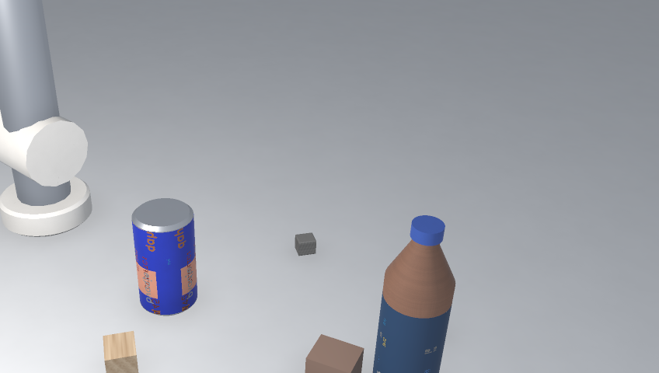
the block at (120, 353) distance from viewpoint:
27 inches
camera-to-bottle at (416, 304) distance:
24 inches
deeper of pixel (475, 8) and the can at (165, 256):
pixel (475, 8)
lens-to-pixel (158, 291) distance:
30 inches
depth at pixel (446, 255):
36 inches
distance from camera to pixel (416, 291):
24 inches
